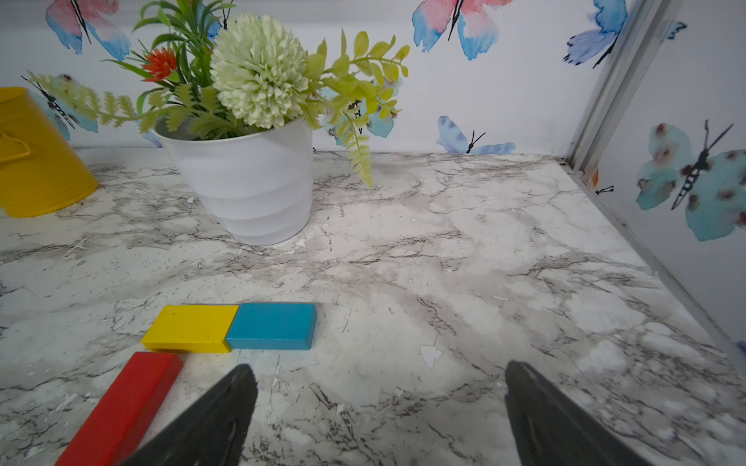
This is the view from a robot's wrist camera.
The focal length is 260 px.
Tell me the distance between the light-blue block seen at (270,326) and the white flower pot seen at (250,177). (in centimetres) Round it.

11 cm

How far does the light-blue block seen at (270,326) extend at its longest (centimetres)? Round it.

6 cm

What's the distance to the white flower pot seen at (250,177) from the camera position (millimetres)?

210 mm

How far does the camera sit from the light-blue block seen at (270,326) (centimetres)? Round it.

19 cm

